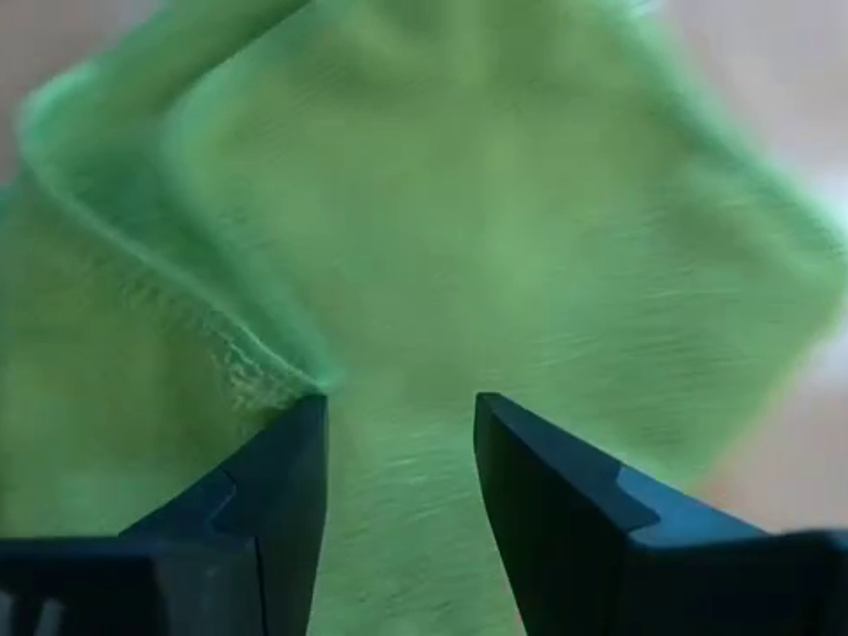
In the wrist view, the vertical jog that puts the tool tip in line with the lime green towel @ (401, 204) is 1.3 inches up.
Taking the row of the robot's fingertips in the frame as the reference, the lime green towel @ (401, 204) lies above it.
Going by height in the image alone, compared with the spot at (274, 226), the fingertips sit lower.
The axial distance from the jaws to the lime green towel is 1.9 inches.
